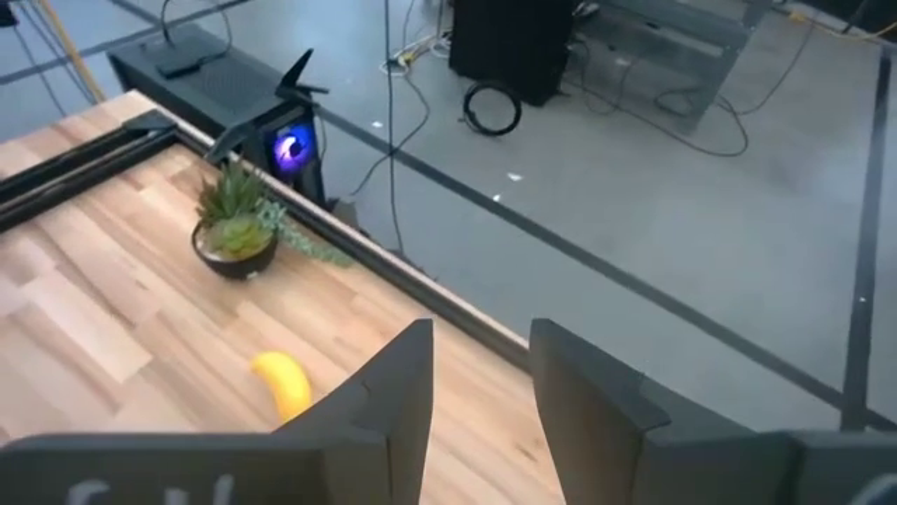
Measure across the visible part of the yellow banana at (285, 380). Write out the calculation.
Real size ≈ 3.7 cm
Edges: (271, 389), (302, 371)
Size in the image = √((302 − 271)² + (389 − 371)²) = 36 px
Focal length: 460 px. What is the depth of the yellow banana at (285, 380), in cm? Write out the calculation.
Distance = focal length × real size / size in the image = 460 × 3.7 / 36 = 47.3 cm
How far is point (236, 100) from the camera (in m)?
1.118
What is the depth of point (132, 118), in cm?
75.3
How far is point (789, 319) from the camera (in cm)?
176.1
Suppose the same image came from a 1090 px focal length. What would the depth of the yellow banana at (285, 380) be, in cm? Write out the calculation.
Distance = focal length × real size / size in the image = 1090 × 3.7 / 36 = 112.0 cm
